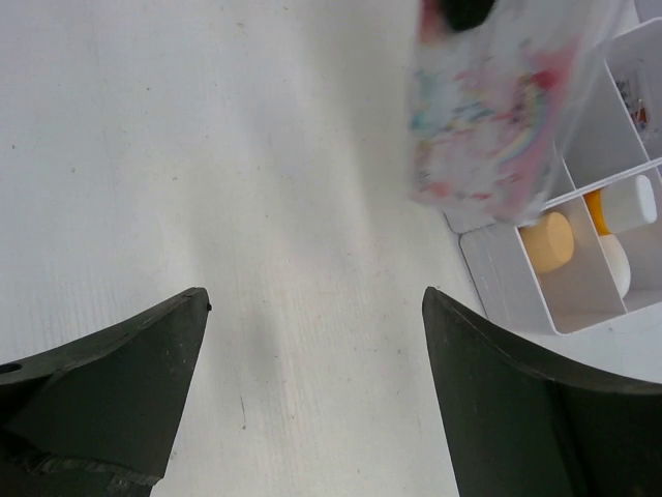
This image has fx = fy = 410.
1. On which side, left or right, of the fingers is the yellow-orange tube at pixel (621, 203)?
Right.
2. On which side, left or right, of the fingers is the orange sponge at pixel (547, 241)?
Right.
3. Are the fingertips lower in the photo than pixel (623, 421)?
No.
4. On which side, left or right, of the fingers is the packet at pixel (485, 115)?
Right.
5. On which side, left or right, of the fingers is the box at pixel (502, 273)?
Right.
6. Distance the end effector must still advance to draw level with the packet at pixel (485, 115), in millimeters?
About 51 mm.
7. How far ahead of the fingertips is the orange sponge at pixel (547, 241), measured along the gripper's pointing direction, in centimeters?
About 10.9 cm.
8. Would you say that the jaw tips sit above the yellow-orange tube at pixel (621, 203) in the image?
No.
